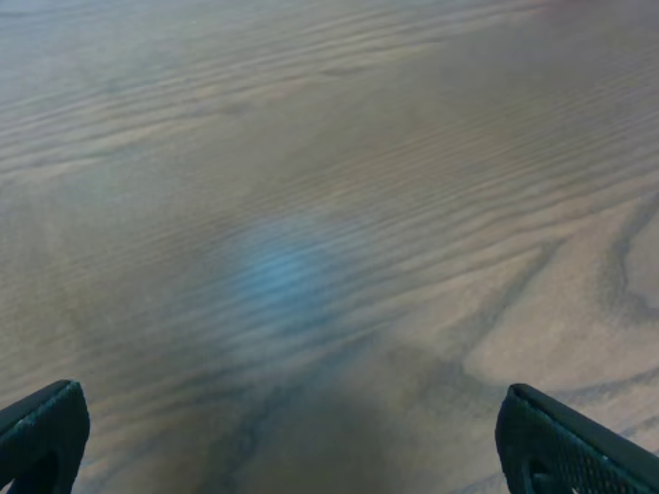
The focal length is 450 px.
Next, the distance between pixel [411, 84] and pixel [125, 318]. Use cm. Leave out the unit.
24.2
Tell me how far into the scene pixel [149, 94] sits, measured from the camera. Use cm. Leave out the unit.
31.3
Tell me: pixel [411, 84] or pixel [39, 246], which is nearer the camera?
pixel [39, 246]
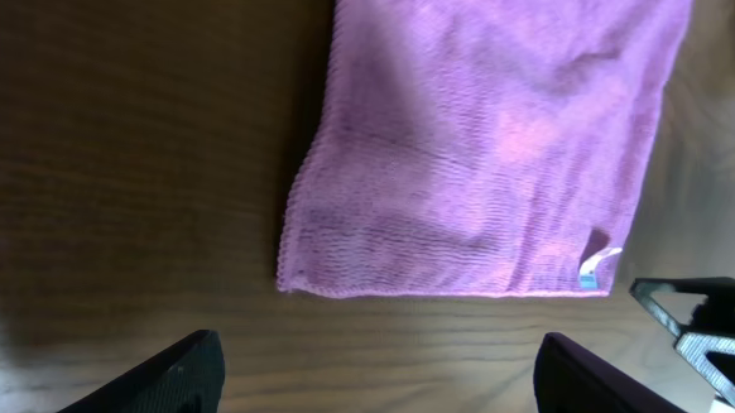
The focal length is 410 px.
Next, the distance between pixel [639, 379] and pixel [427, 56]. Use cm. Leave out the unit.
49.1
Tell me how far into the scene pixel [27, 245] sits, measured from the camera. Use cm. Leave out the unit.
9.9
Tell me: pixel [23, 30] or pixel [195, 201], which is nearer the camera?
pixel [23, 30]
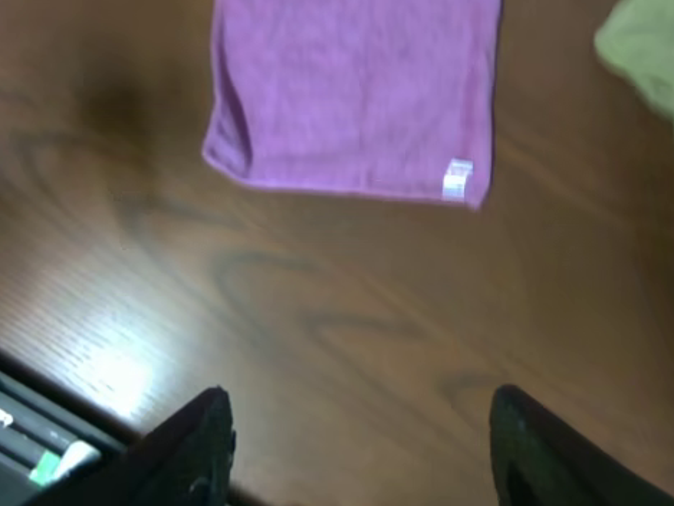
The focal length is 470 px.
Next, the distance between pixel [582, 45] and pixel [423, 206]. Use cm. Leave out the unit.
23.6
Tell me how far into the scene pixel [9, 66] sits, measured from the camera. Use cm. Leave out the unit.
43.7
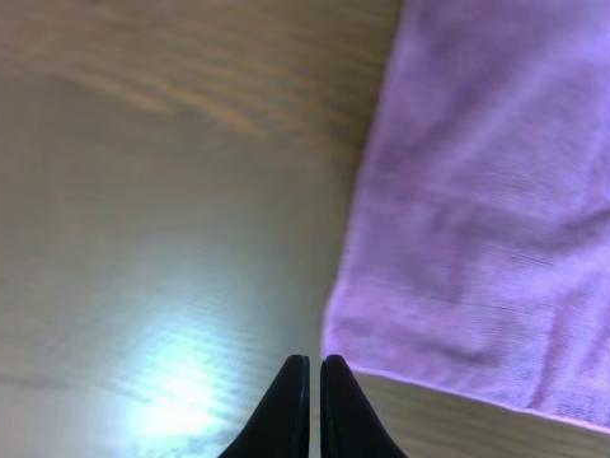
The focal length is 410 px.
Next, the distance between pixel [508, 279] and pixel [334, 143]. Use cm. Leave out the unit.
14.4
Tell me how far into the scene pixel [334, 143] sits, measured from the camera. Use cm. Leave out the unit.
26.0
